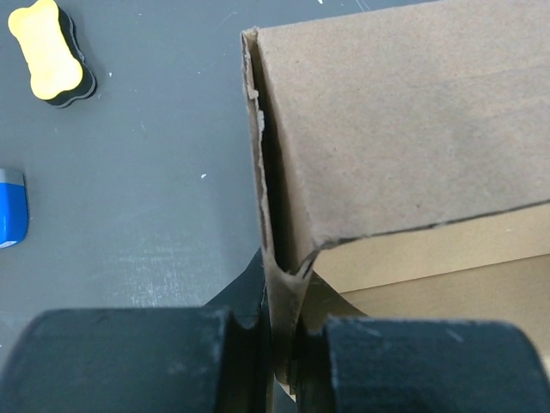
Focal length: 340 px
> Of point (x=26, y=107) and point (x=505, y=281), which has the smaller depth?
Point (x=505, y=281)
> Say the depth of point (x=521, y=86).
3.0 inches
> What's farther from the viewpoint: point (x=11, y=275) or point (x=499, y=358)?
Point (x=11, y=275)
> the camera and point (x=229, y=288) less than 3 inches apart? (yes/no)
No
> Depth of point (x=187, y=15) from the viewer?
10.0 inches
